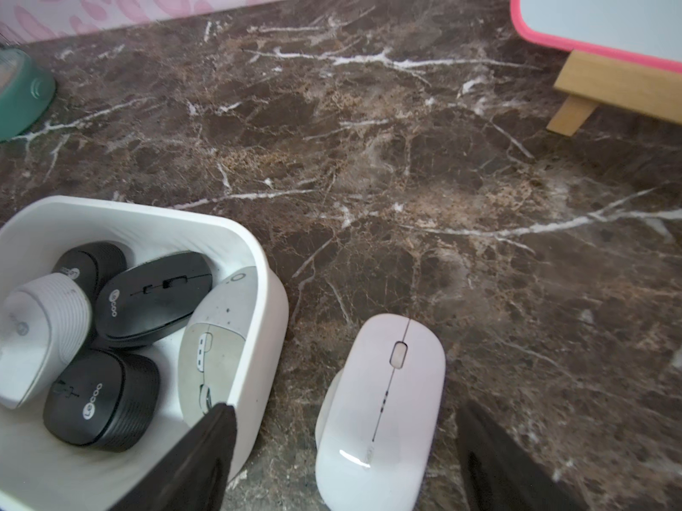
Work out how far the surface at (321, 280) is from the camera's viewpoint. Use a full sentence.
Answer:
The surface at (321, 280) lies at roughly 22.4 centimetres from the camera.
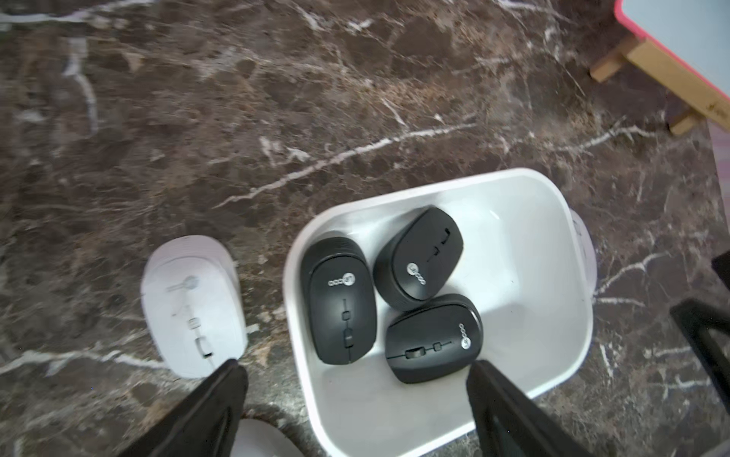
Work out how far the surface at (618, 331) is from the camera's viewpoint. Use a full sentence.
Answer:
The surface at (618, 331) lies at roughly 30.5 centimetres from the camera.
